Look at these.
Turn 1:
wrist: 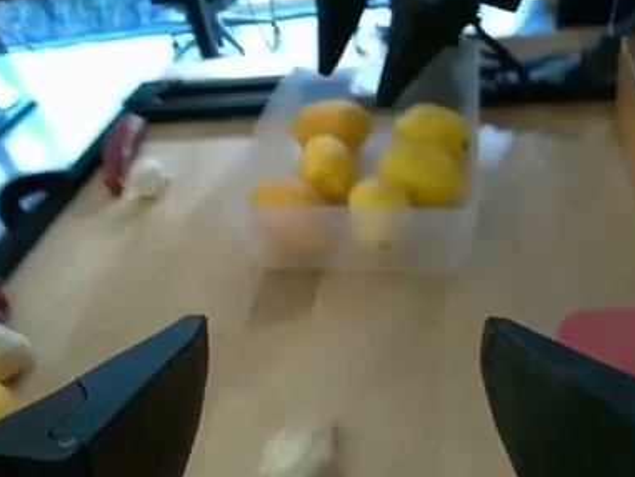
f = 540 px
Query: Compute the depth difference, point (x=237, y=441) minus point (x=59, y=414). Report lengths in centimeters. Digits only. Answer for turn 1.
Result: 25.7
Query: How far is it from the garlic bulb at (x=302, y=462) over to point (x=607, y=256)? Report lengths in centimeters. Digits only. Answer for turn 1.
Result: 26.5
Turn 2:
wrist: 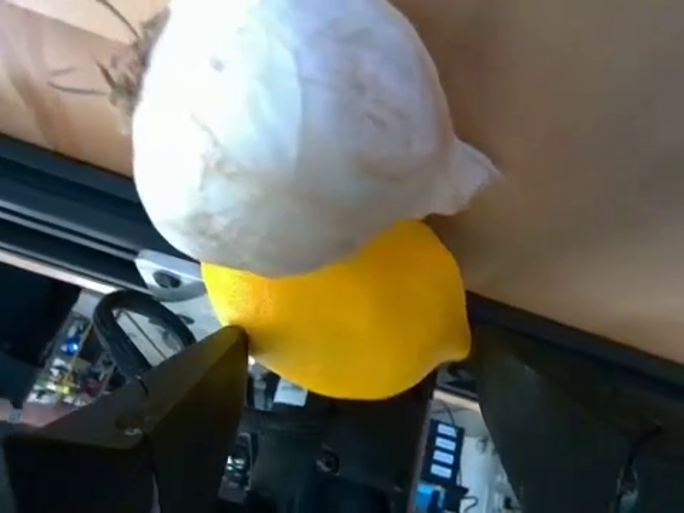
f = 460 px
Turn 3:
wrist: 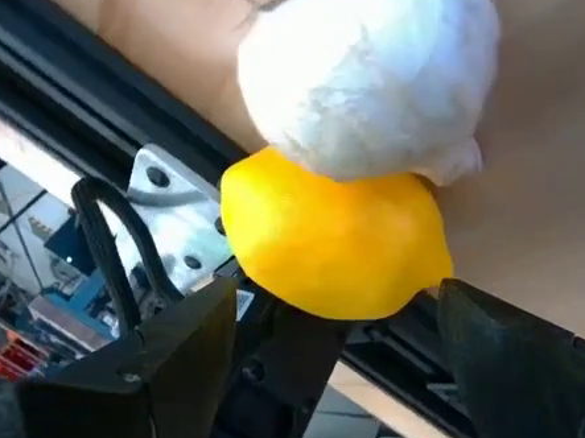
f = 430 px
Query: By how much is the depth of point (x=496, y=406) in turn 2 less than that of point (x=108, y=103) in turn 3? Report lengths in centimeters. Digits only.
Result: 5.1
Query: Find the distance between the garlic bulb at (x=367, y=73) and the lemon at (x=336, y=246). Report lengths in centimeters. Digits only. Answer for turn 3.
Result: 4.8
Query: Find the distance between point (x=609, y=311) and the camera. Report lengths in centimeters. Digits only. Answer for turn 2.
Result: 15.0
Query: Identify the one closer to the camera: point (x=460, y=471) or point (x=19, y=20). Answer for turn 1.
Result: point (x=460, y=471)
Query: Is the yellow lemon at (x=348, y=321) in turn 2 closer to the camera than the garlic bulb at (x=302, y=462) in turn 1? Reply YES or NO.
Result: YES
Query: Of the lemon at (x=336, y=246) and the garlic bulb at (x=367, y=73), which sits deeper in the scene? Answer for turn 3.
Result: lemon
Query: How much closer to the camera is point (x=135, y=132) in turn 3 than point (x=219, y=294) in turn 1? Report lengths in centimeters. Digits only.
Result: 27.0
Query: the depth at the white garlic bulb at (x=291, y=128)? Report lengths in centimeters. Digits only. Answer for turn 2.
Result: 4.8
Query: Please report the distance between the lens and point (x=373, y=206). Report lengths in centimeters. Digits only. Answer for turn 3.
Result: 10.5
